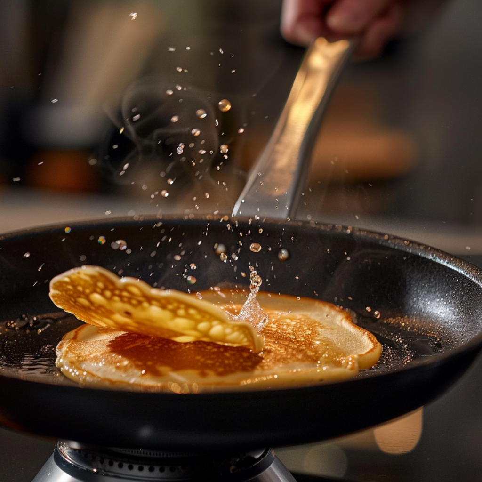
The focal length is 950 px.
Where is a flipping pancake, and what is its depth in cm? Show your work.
Position in the image: (220, 361)
Edges: (57, 354), (377, 341)
Span in pixels = sqrt((377 - 57)^2 + (354 - 341)^2) = 320 px
Physical span ≈ 15.5 cm
Distance from the camera = focal length * physical span / span in pixels = 950 * 15.5 / 320 = 46.0 cm
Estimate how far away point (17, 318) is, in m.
0.54
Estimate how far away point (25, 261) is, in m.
0.55
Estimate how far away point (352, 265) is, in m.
0.57
